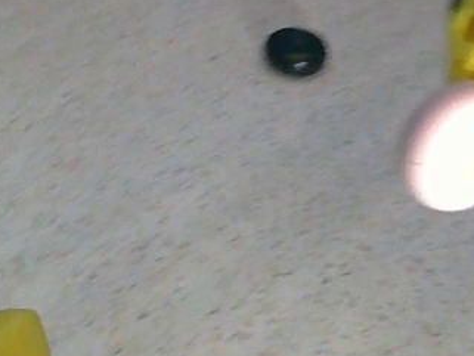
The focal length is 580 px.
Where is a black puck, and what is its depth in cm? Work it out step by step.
Position in the image: (296, 52)
Edge pixels: (265, 53), (327, 53)
Size in the image = 327 - 265 = 62 px
Actual size: about 4.6 cm
Depth = focal length * actual size / size in the image = 580 * 4.6 / 62 = 43.0 cm
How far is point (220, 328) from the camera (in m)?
0.275
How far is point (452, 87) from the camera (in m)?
0.198
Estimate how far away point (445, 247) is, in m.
0.329
